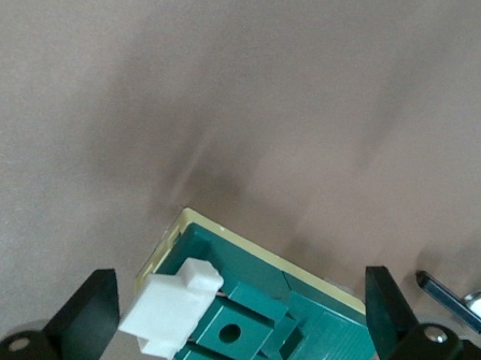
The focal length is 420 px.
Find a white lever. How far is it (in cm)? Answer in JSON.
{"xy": [171, 315], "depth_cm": 15.0}
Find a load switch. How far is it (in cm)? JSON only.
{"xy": [248, 319], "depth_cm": 16.2}
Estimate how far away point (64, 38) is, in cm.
16.5
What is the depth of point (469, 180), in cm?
24.1
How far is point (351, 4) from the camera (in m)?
0.196
